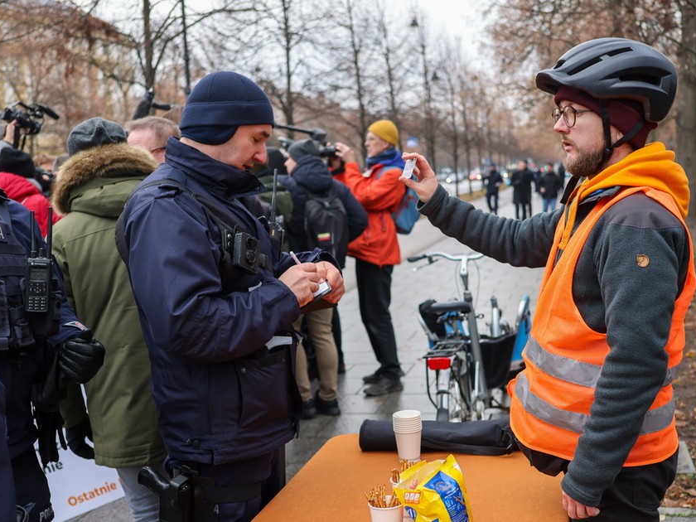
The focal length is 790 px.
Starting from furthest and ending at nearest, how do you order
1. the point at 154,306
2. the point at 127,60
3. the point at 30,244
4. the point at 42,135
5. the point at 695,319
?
the point at 42,135 > the point at 127,60 > the point at 695,319 > the point at 30,244 > the point at 154,306

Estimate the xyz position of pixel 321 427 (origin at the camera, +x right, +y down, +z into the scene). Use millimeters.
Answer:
(-203, 1265, 5977)

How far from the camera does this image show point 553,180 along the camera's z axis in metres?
22.8

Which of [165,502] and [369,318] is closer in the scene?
[165,502]

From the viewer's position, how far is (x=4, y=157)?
5.02 m

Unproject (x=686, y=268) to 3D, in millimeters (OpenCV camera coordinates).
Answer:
(877, 20, 2027)

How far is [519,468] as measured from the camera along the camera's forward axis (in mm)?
2628

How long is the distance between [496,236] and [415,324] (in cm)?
710

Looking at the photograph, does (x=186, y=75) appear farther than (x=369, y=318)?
Yes

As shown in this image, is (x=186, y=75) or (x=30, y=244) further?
(x=186, y=75)

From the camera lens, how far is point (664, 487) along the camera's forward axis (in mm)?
2116

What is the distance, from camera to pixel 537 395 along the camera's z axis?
2121mm

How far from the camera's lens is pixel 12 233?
2.74 metres

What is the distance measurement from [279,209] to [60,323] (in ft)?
11.7

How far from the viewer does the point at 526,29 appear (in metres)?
17.0

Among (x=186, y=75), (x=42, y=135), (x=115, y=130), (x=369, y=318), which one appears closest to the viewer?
(x=115, y=130)

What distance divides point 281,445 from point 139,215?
90cm

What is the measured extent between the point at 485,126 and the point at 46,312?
4962cm

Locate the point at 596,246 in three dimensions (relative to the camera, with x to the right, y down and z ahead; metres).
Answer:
(0.63, -0.04, 1.98)

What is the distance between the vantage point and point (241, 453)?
2478 mm

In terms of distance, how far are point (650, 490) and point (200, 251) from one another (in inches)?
56.1

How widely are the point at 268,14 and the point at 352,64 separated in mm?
9384

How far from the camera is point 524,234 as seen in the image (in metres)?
2.70
